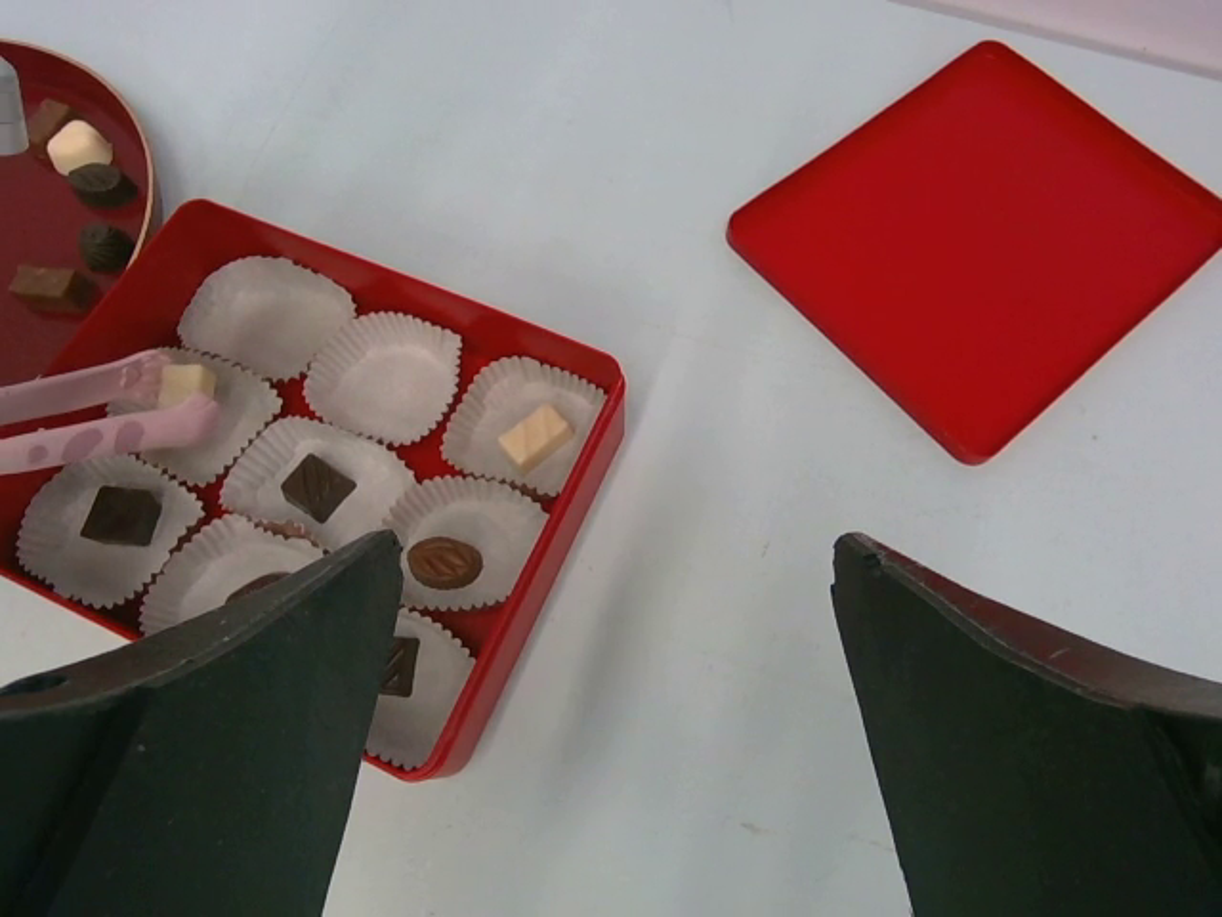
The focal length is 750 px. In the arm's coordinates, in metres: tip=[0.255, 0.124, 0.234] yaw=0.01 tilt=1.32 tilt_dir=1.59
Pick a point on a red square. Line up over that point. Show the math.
Red square: at (986, 234)
Where the gripper would land: (625, 692)
Error right in the picture ≈ 0.214 m
Error up in the picture ≈ 0.258 m
Picture right, in the arm's axes = (cos(yaw), sin(yaw)) = (cos(0.01), sin(0.01)) = (1.000, 0.010)
Picture up, in the arm's axes = (-sin(yaw), cos(yaw)) = (-0.010, 1.000)
Move = error right × picture right + error up × picture up = 0.214 × (1.000, 0.010) + 0.258 × (-0.010, 1.000) = (0.211, 0.260) m
New position = tip + move = (0.255, 0.124) + (0.211, 0.260) = (0.466, 0.384) m
Length of the move = √(0.211² + 0.260²) = 0.335 m
Lined up before the move (within 0.02 m)? 0.335 ≥ 0.02, so no
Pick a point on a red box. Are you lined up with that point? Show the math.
Red box: at (205, 234)
Where the gripper would land: (625, 692)
Error right in the picture ≈ -0.218 m
Error up in the picture ≈ 0.222 m
Picture right, in the arm's axes = (cos(yaw), sin(yaw)) = (cos(0.01), sin(0.01)) = (1.000, 0.010)
Picture up, in the arm's axes = (-sin(yaw), cos(yaw)) = (-0.010, 1.000)
Move = error right × picture right + error up × picture up = -0.218 × (1.000, 0.010) + 0.222 × (-0.010, 1.000) = (-0.220, 0.220) m
New position = tip + move = (0.255, 0.124) + (-0.220, 0.220) = (0.035, 0.344) m
Length of the move = √((-0.220)² + 0.220²) = 0.311 m
Lined up (within 0.02 m)? 0.311 ≥ 0.02, so no
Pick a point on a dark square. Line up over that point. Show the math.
Dark square: at (125, 514)
Where the gripper would land: (625, 692)
Error right in the picture ≈ -0.241 m
Error up in the picture ≈ 0.078 m
Picture right, in the arm's axes = (cos(yaw), sin(yaw)) = (cos(0.01), sin(0.01)) = (1.000, 0.010)
Picture up, in the arm's axes = (-sin(yaw), cos(yaw)) = (-0.010, 1.000)
Move = error right × picture right + error up × picture up = -0.241 × (1.000, 0.010) + 0.078 × (-0.010, 1.000) = (-0.242, 0.076) m
New position = tip + move = (0.255, 0.124) + (-0.242, 0.076) = (0.013, 0.200) m
Length of the move = √((-0.242)² + 0.076²) = 0.254 m
Lined up before the move (within 0.02 m)? 0.254 ≥ 0.02, so no
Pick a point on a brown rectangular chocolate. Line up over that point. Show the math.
Brown rectangular chocolate: at (48, 287)
Where the gripper would land: (625, 692)
Error right in the picture ≈ -0.317 m
Error up in the picture ≈ 0.210 m
Picture right, in the arm's axes = (cos(yaw), sin(yaw)) = (cos(0.01), sin(0.01)) = (1.000, 0.010)
Picture up, in the arm's axes = (-sin(yaw), cos(yaw)) = (-0.010, 1.000)
Move = error right × picture right + error up × picture up = -0.317 × (1.000, 0.010) + 0.210 × (-0.010, 1.000) = (-0.319, 0.207) m
New position = tip + move = (0.255, 0.124) + (-0.319, 0.207) = (-0.064, 0.331) m
Length of the move = √((-0.319)² + 0.207²) = 0.380 m
Lined up before the move (within 0.02 m)? 0.380 ≥ 0.02, so no
